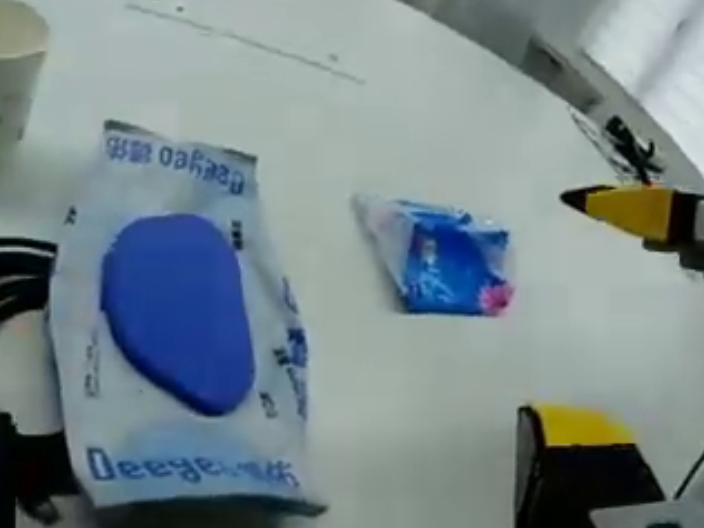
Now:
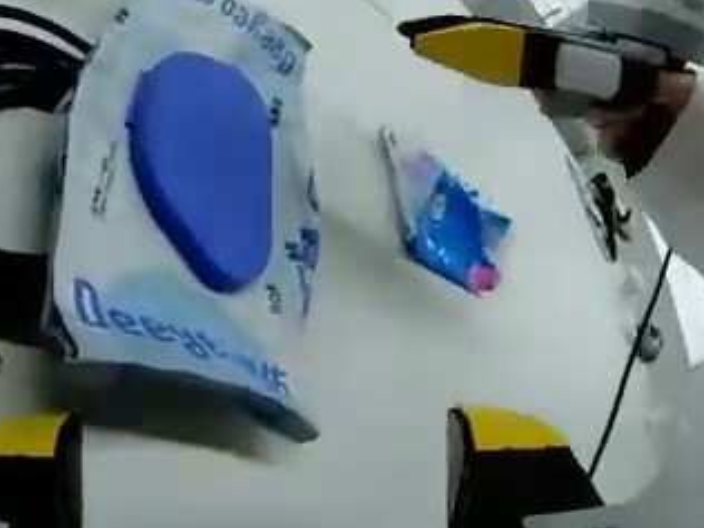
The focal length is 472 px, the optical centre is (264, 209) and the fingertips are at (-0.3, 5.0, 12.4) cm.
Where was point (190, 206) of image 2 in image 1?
[172, 356]
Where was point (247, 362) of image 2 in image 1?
[250, 467]
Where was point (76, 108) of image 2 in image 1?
[53, 317]
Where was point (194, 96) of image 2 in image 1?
[155, 257]
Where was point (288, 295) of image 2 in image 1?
[282, 399]
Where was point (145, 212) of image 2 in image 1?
[135, 374]
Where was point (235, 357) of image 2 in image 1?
[234, 468]
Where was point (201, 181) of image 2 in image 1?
[178, 330]
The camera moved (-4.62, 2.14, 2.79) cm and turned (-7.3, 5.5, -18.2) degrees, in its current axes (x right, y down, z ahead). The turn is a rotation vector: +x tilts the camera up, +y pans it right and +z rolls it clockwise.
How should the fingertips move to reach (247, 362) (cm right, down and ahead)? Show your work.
Same point in image 1: (250, 467)
Lens distortion: too large to triangulate
Depth by eye ≈ 14.4 cm
Right of the camera ≈ -0.5 cm
Down from the camera ≈ 4.9 cm
From the fingertips = (right, down, depth) − fingertips = (-0.5, 4.9, 14.4) − (-0.3, 5.0, 12.4) = (-0.2, -0.1, 2.0) cm
Would the fingertips close on that exact spot? no
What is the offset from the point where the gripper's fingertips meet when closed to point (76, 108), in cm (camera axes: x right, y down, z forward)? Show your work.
Same point in image 1: (53, 317)
Lens distortion: too large to triangulate
Depth by eye ≈ 13.5 cm
Right of the camera ≈ -5.8 cm
Down from the camera ≈ -3.1 cm
From the fingertips = (right, down, depth) − fingertips = (-5.8, -3.1, 13.5) − (-0.3, 5.0, 12.4) = (-5.5, -8.1, 1.1) cm
Would the fingertips close on that exact spot? no
